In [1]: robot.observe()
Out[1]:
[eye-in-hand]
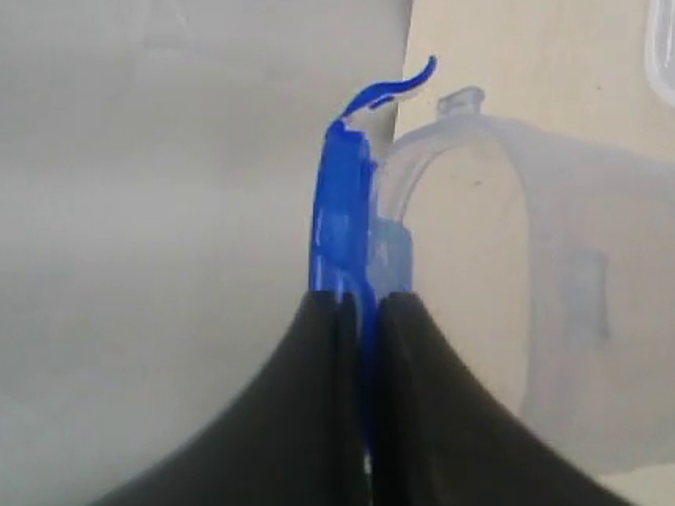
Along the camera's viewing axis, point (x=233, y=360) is 55.3 centimeters out.
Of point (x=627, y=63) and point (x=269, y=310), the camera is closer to point (x=627, y=63).
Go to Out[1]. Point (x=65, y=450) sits 52.0 centimeters from the camera.
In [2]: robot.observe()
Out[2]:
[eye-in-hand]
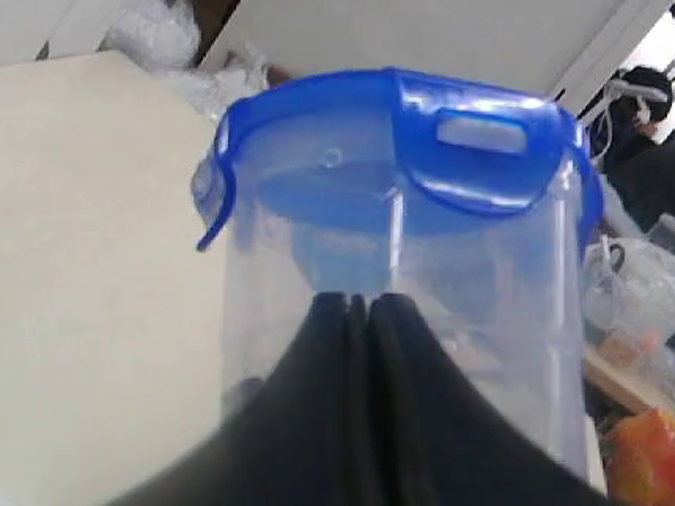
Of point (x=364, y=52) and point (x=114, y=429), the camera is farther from point (x=364, y=52).
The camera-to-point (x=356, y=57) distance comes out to 234.6 centimeters.
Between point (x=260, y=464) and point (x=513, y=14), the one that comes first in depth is point (x=260, y=464).
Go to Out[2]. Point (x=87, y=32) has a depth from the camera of 79.0 centimeters.
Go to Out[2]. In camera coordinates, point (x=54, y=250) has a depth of 54.3 centimeters.
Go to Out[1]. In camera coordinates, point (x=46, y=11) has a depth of 48.1 centimeters.
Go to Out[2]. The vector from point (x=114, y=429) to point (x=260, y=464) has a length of 40.8 centimeters.
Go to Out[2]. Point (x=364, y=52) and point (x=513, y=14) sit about 46.5 centimeters from each other.
